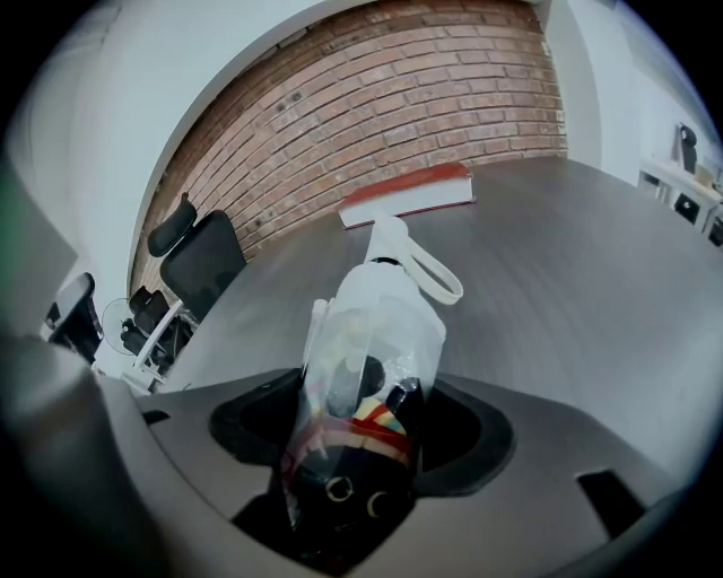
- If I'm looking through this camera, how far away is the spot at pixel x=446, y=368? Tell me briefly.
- It's roughly 0.112 metres from the lens.
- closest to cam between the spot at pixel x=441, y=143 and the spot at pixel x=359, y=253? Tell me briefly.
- The spot at pixel x=359, y=253 is closest.
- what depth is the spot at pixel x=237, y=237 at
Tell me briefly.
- 0.840 metres or so.
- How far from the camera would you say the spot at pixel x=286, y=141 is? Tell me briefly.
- 0.520 metres, roughly.
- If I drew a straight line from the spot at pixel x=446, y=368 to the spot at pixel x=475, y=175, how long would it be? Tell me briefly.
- roughly 0.503 metres
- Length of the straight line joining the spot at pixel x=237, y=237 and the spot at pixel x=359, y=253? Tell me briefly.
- About 0.922 metres.
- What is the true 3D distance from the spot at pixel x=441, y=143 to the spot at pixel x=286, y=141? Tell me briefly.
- Estimated: 0.591 metres.
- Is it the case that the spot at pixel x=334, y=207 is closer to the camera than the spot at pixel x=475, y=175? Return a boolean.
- false
